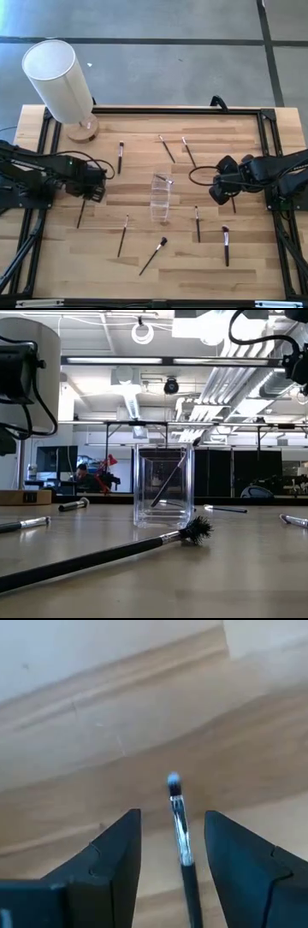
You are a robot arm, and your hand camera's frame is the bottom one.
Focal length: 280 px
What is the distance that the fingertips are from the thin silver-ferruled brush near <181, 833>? approximately 7 mm
